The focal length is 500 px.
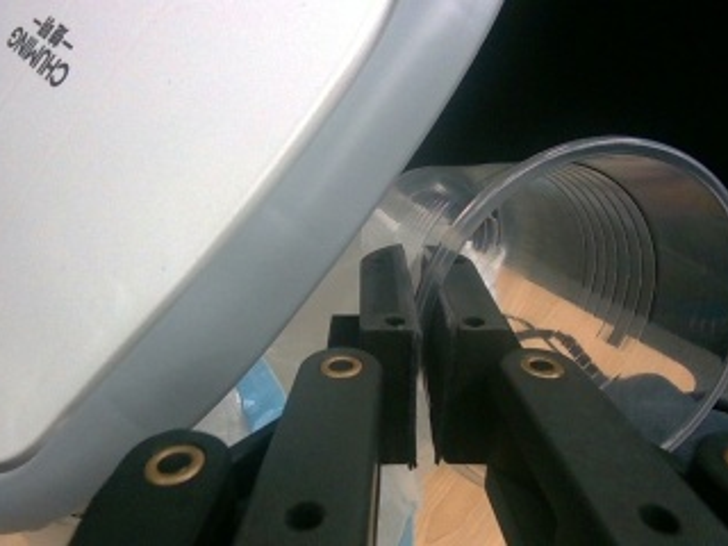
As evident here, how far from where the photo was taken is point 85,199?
0.10 meters

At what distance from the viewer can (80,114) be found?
105 mm

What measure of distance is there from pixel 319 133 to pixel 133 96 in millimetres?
45

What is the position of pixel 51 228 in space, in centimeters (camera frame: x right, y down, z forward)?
(-6.3, -0.9, 9.9)

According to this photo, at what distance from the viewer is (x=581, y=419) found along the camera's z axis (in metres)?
0.06

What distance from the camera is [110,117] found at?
0.10m

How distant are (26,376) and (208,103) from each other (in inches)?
2.38

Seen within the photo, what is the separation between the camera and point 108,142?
0.322ft

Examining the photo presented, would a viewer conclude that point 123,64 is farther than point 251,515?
Yes

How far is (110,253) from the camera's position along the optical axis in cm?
8.9

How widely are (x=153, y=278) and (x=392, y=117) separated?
4.8cm

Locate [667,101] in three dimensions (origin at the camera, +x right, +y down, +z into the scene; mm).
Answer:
(460, -260, 741)

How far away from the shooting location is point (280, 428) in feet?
0.20

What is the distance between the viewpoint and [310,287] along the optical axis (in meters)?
0.08

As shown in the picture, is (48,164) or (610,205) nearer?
(48,164)

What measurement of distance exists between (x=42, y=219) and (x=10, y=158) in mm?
25

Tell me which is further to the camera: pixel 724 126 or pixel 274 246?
pixel 724 126
